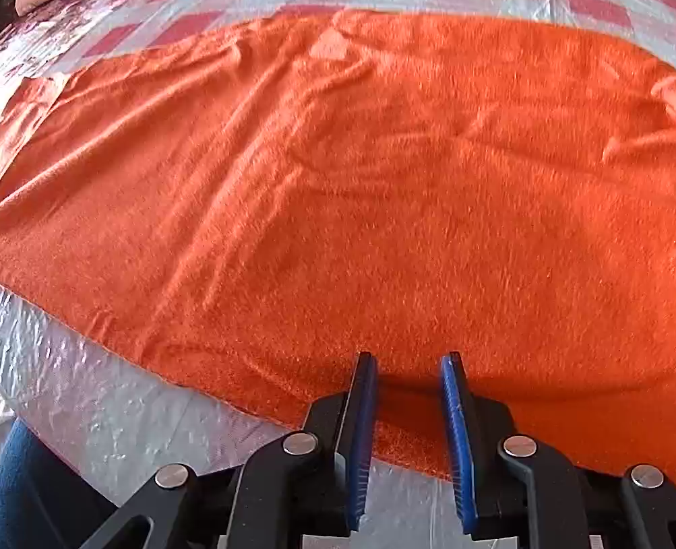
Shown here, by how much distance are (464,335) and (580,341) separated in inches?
1.58

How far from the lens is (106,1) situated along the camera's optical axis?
828 mm

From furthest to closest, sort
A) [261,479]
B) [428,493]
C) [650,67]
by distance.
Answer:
[650,67] → [428,493] → [261,479]

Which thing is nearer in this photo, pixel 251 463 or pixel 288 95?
pixel 251 463

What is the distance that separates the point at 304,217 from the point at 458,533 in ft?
0.410

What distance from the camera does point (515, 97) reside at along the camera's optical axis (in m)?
0.172

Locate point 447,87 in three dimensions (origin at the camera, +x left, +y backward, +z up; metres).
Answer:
(-0.051, -0.183, 0.091)

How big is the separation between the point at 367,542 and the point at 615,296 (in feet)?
0.388

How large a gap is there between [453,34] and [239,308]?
0.585 feet

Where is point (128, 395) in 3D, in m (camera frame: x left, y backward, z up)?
(0.086, -0.147, -0.047)

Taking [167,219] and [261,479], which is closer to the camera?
[261,479]

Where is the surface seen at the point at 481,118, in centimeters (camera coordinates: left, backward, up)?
(-6.4, -17.2, 7.1)

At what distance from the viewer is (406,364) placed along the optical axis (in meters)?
0.128

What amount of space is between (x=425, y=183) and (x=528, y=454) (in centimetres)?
11.5

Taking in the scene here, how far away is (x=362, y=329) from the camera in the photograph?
137 millimetres

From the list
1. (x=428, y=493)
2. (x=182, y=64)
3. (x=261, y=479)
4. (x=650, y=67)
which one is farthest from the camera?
(x=182, y=64)

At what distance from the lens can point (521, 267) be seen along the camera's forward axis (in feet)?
0.448

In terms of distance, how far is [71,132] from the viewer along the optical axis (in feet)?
0.785

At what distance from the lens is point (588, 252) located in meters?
0.133

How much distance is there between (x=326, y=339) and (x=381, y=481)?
0.050 meters

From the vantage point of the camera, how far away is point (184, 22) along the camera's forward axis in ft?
1.008

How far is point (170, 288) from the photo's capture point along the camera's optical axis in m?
0.158

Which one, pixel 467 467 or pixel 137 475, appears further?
pixel 137 475
